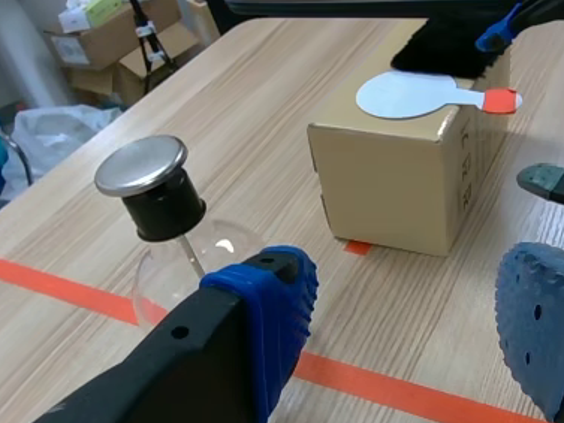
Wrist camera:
What's the depth of the surface at [344, 59] in this frame?

716 mm

Which one is deeper in the image, the surface at [244, 398] or the surface at [30, 88]?

The surface at [30, 88]

For this image, determine the depth of the surface at [240, 127].

642 mm

Distance, the surface at [543, 103] to the surface at [264, 162]?

274 mm

